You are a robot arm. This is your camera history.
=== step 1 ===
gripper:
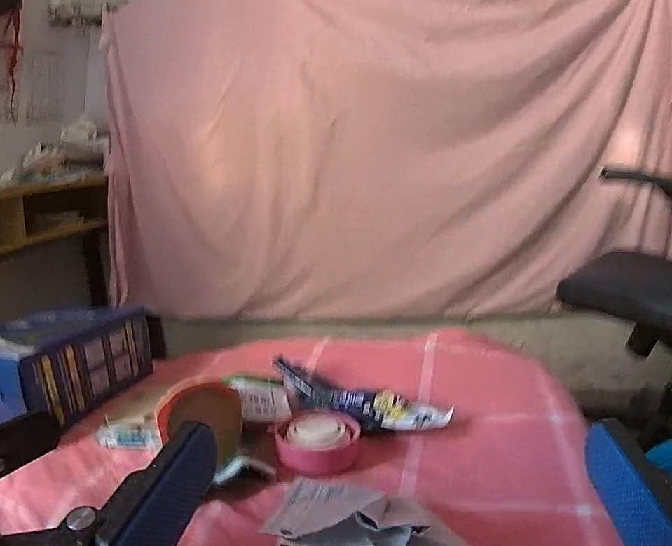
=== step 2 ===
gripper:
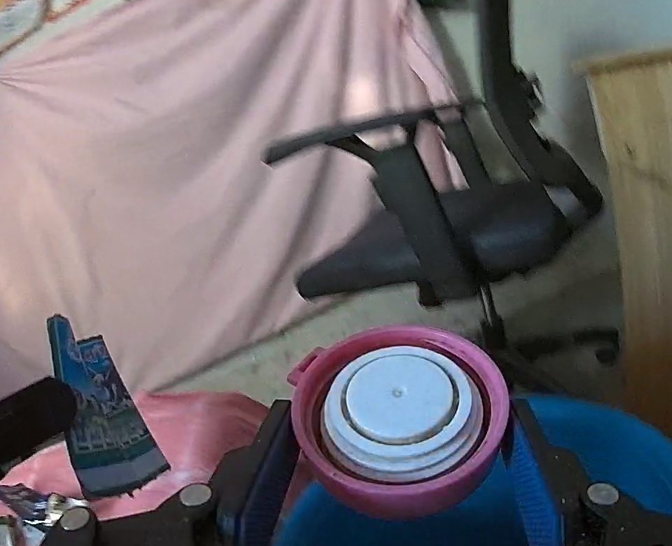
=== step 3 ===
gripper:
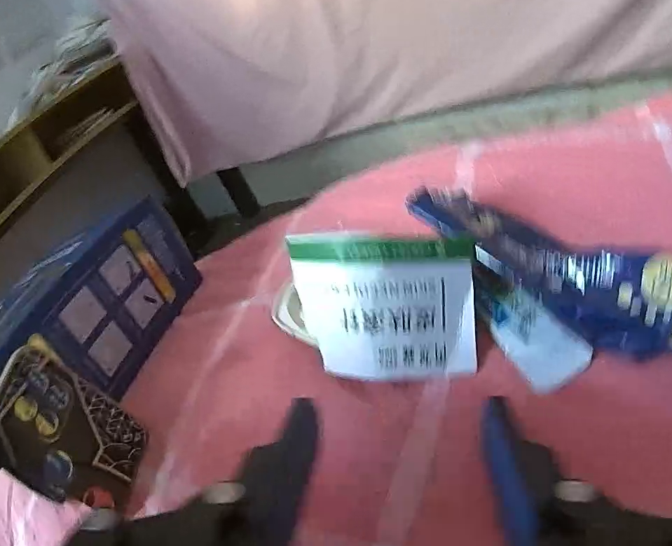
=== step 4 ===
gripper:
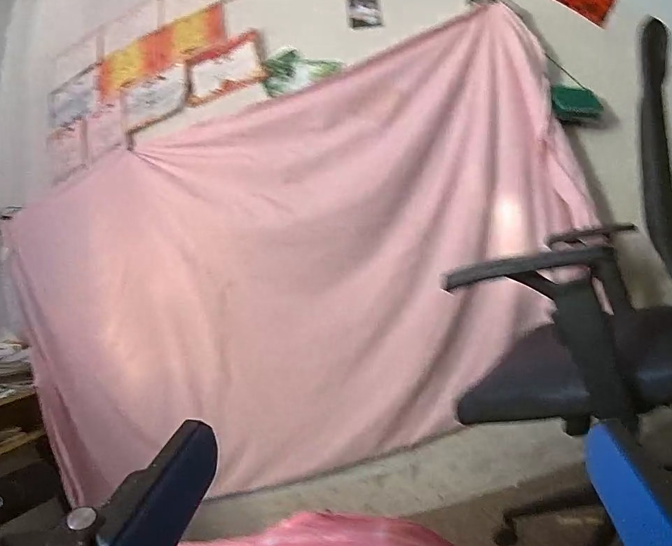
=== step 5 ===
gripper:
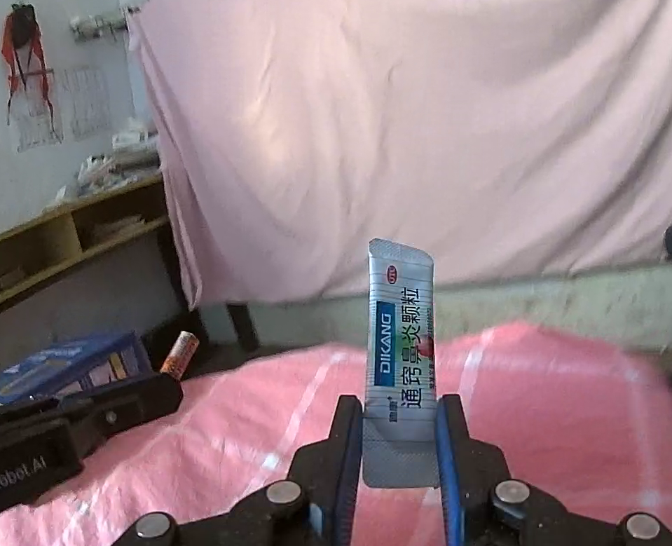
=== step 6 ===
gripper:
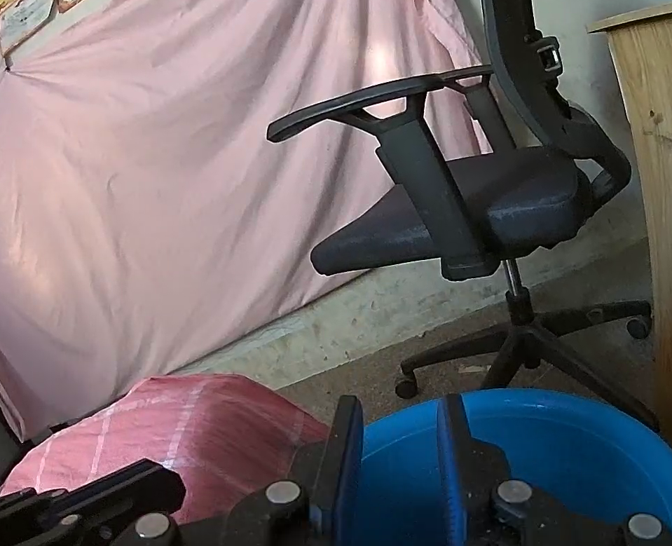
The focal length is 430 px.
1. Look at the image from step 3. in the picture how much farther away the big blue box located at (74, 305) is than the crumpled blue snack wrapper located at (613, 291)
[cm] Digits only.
8.6
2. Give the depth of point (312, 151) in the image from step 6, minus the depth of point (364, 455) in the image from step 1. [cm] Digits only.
82.0
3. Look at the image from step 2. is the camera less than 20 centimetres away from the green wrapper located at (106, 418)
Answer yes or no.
Yes
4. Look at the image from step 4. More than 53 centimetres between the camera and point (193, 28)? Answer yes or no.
Yes
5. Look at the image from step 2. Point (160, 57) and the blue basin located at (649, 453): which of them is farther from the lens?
point (160, 57)
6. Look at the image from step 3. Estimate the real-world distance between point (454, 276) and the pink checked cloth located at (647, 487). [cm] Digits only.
8.8
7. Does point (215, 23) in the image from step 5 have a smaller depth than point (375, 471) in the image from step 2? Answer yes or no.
No
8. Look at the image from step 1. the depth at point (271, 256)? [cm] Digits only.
129.4
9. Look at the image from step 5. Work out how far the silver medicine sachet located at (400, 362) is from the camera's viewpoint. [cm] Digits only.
12.4
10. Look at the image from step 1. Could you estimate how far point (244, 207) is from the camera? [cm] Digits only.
128.1
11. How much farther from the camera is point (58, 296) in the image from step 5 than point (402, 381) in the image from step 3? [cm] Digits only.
108.7
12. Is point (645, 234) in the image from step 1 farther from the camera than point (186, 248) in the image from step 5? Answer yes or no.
No
